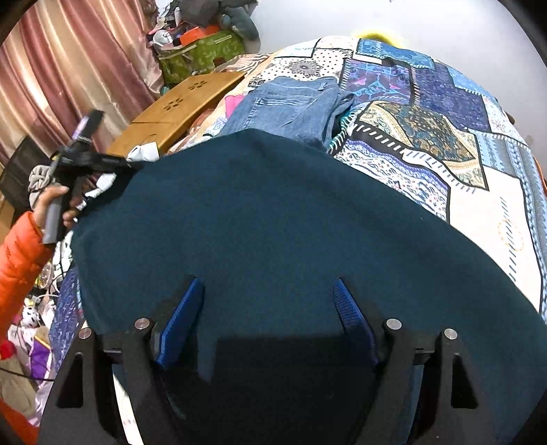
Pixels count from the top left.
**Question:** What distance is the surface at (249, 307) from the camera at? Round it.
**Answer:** 5in

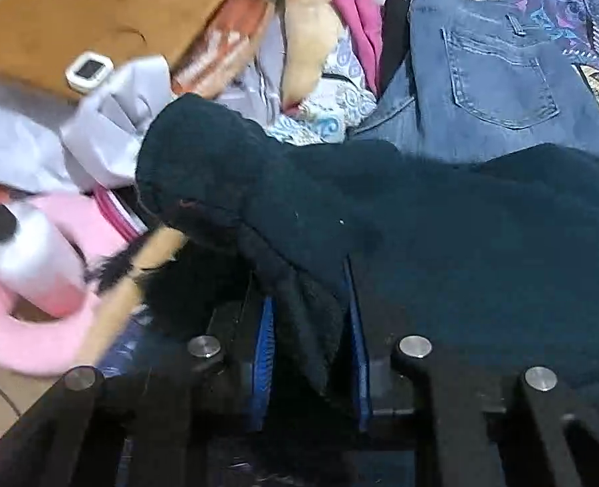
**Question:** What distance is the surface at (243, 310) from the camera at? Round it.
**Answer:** 4in

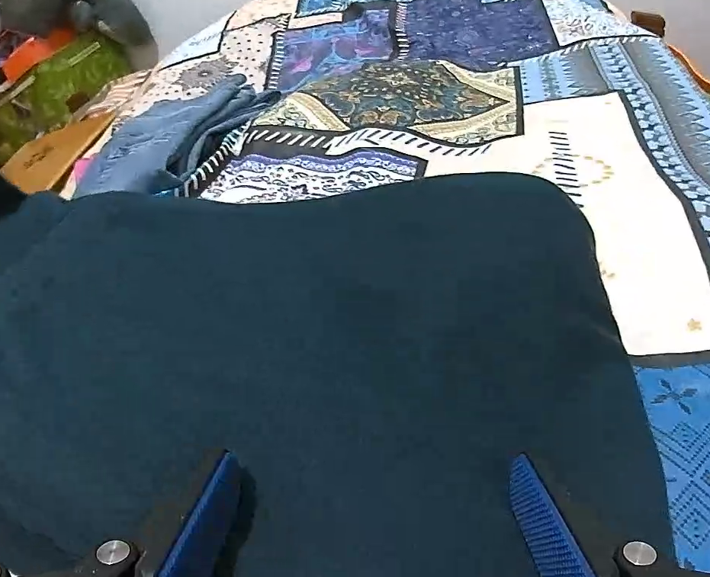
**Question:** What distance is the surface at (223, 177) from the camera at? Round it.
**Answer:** 14in

